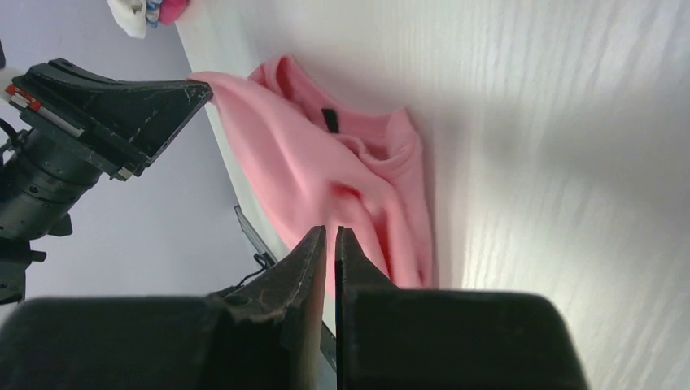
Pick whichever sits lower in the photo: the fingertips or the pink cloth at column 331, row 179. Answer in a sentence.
The fingertips are lower in the photo.
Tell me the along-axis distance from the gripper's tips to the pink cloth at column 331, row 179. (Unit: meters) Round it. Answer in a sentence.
The forward offset of the pink cloth at column 331, row 179 from the gripper's fingertips along the gripper's axis is 0.05 m.
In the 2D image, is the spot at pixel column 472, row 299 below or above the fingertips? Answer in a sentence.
The spot at pixel column 472, row 299 appears below the fingertips in the 2D image.
